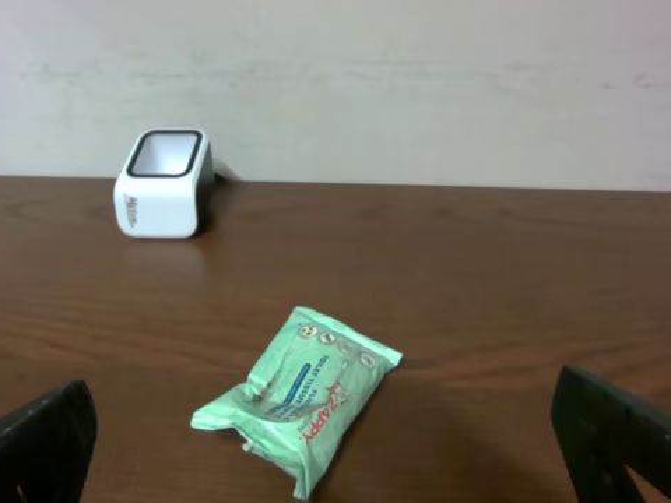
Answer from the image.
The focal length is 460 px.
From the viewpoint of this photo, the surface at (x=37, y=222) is 516 millimeters away.
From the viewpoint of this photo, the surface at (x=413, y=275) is 430 millimeters away.
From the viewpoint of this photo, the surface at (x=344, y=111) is 566 millimeters away.
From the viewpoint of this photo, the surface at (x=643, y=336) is 364 millimeters away.
